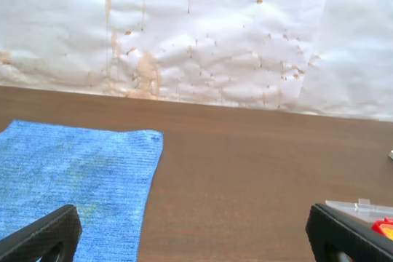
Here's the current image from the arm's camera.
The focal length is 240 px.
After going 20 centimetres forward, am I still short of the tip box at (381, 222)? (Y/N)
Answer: N
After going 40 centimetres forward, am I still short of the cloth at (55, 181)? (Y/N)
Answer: N
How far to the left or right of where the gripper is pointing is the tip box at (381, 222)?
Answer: Right by 19.1 centimetres
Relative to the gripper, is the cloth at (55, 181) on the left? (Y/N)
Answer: Y
